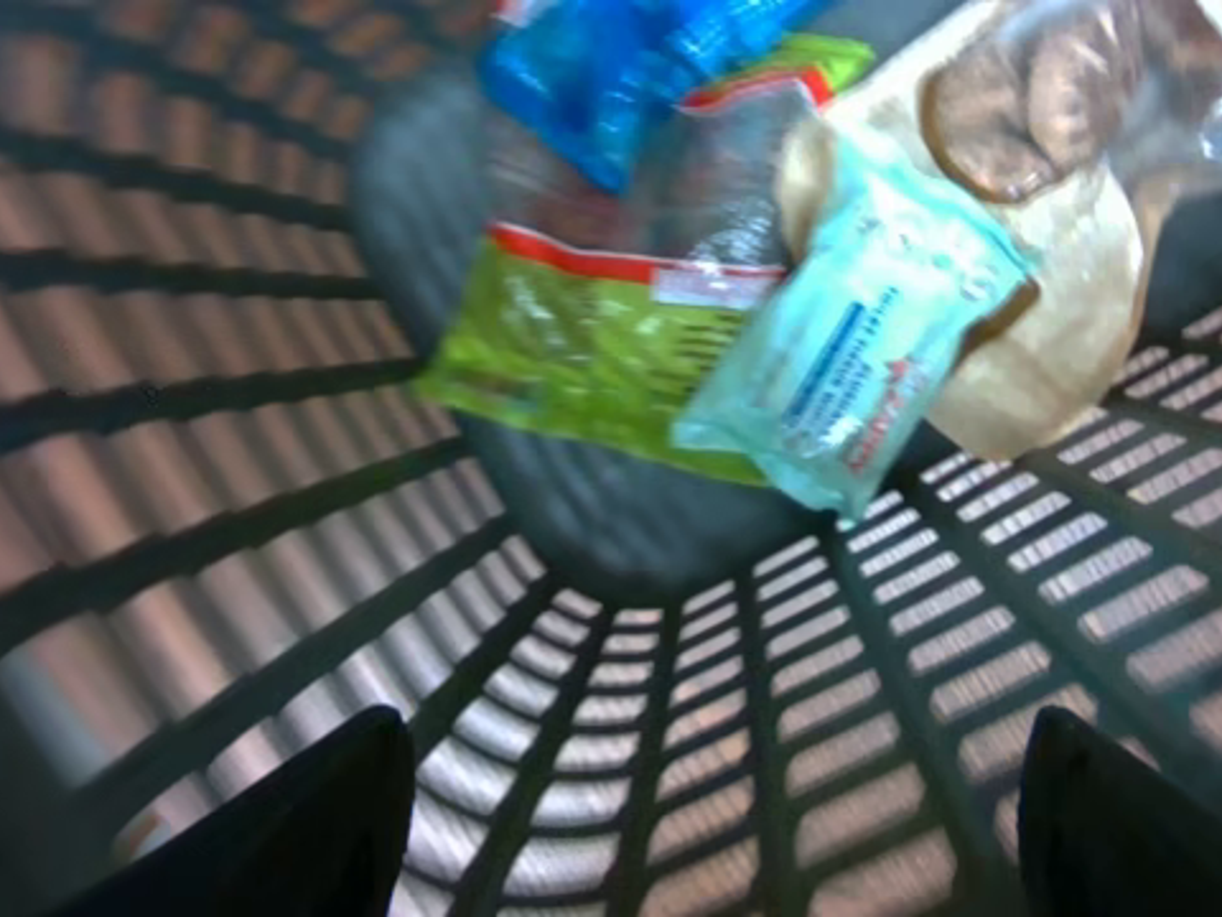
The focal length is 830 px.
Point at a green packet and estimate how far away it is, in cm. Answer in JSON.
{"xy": [617, 281], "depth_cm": 29.1}
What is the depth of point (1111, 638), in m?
0.169
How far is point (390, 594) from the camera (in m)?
0.236
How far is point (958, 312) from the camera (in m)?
0.287
